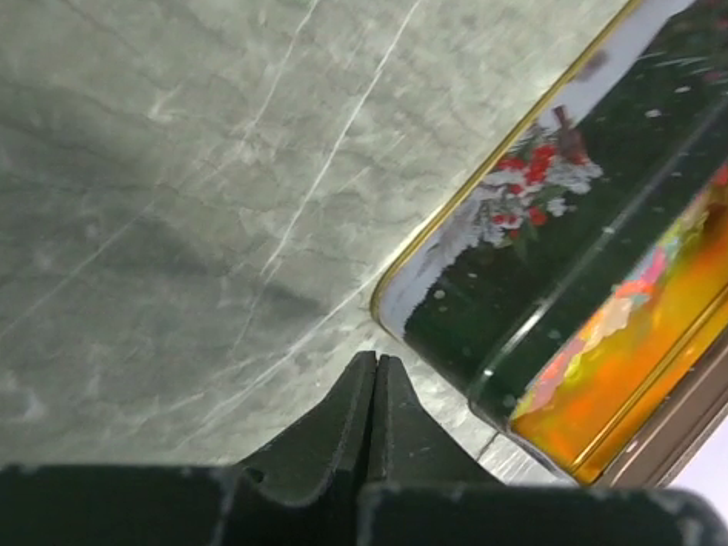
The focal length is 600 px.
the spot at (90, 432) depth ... 141 mm
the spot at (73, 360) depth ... 128 mm
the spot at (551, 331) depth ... 152 mm
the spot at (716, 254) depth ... 286 mm
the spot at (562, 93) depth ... 175 mm
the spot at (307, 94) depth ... 128 mm
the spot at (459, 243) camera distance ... 173 mm
